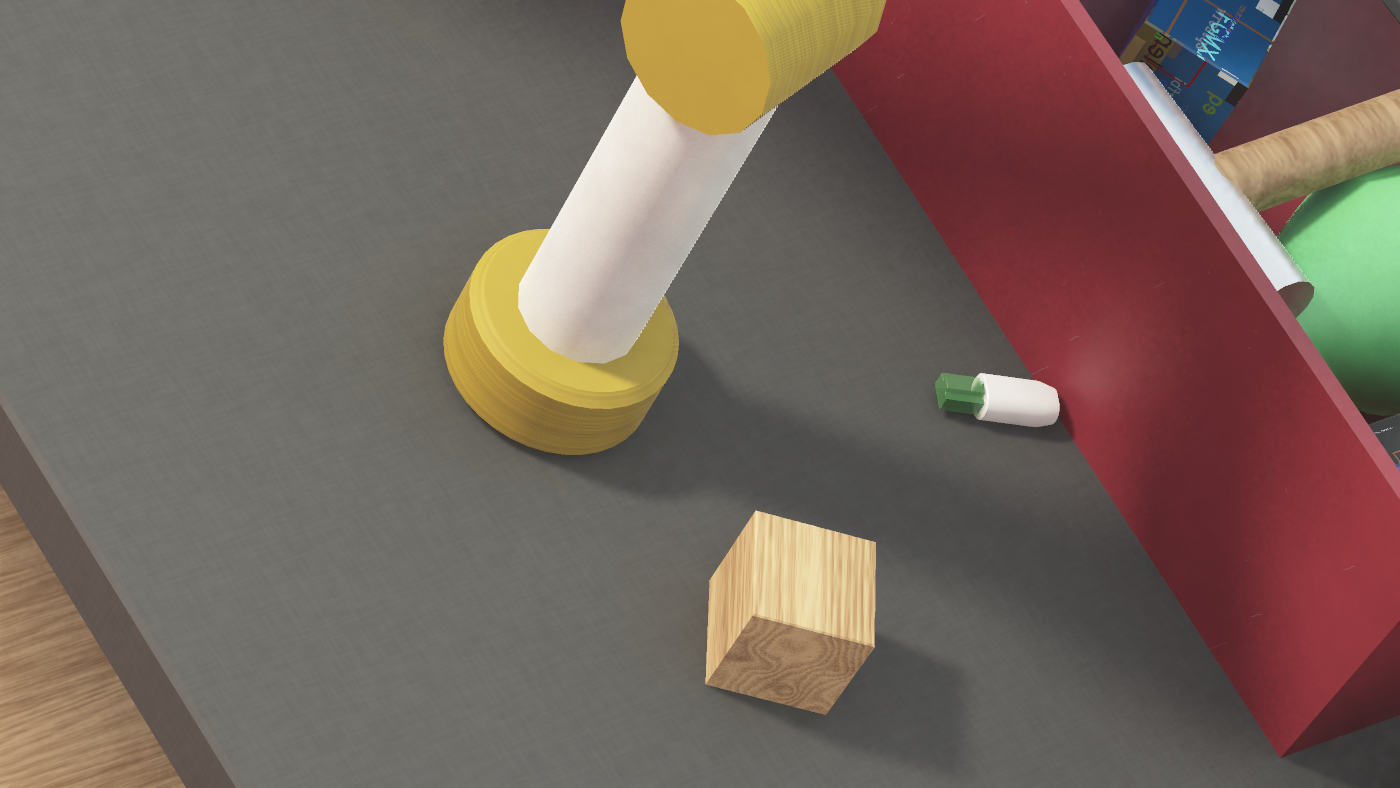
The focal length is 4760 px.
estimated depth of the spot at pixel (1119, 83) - 1.6 metres
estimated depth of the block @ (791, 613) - 1.5 metres
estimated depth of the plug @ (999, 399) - 1.7 metres
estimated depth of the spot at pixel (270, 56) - 1.7 metres
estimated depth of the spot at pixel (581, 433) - 1.6 metres
